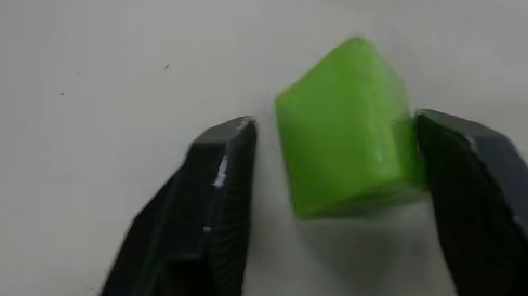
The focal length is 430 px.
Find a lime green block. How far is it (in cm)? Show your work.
Pixel: (345, 121)
Endpoints: (332, 49), (362, 211)
Span in the image = sqrt((362 - 332)**2 + (211 - 49)**2) = 165 px
Actual span ~ 3.3 cm
Distance from the camera = focal length * actual span / span in the image = 430 * 3.3 / 165 = 8.6 cm
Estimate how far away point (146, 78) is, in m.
0.107
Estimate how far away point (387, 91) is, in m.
0.082
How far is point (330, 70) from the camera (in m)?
0.086
